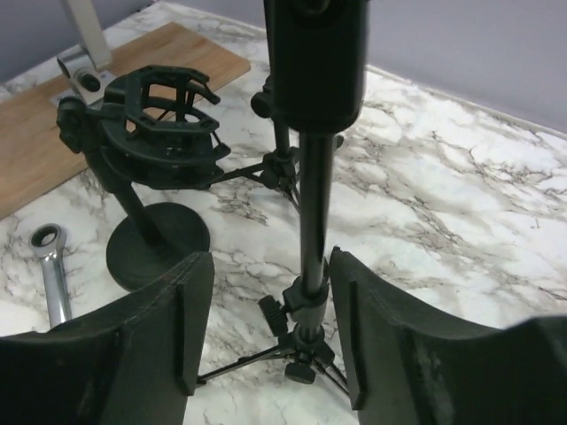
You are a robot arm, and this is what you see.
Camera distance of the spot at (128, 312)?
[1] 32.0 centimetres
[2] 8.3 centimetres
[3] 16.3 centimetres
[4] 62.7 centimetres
2

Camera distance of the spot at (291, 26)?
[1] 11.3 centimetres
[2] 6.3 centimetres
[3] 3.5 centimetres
2

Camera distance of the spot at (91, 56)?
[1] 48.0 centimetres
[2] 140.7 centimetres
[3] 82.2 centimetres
1

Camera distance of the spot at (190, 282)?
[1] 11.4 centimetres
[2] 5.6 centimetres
1

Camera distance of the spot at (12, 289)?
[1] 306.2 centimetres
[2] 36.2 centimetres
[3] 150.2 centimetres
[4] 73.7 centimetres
2

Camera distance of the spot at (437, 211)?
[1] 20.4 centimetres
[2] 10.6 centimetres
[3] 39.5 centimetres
3

